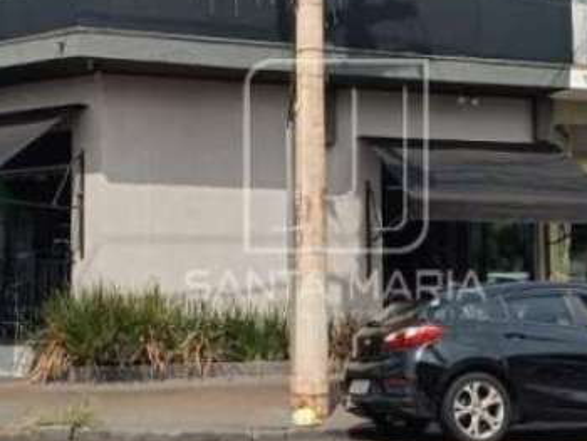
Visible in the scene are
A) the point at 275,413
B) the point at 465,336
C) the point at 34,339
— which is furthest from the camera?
the point at 34,339

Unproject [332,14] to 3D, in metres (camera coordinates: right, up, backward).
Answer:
(0.56, 2.96, -17.22)

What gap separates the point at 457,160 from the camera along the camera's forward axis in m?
18.0

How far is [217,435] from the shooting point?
1229 centimetres

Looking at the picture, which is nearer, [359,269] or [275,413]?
[275,413]

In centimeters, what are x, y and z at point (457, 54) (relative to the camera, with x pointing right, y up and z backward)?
(245, 249, -1796)

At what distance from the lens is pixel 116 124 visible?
56.0ft

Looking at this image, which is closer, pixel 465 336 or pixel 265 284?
pixel 465 336

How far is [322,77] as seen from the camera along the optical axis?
13384 millimetres

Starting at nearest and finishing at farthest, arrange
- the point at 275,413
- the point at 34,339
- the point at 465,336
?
1. the point at 465,336
2. the point at 275,413
3. the point at 34,339

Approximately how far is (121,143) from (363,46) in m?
3.74

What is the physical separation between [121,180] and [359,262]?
12.6 ft

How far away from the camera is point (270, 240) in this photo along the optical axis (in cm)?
1793

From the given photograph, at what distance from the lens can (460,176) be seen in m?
17.4

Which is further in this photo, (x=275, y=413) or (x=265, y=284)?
(x=265, y=284)

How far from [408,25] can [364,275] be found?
382 cm

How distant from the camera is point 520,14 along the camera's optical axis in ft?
60.3

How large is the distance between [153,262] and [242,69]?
301 cm

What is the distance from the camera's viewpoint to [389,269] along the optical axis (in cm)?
1873

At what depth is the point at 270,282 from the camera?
1782 cm

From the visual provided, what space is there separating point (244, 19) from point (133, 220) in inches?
127

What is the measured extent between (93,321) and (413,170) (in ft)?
16.5

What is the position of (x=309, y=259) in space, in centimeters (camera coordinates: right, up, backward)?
(17, -42, -1312)
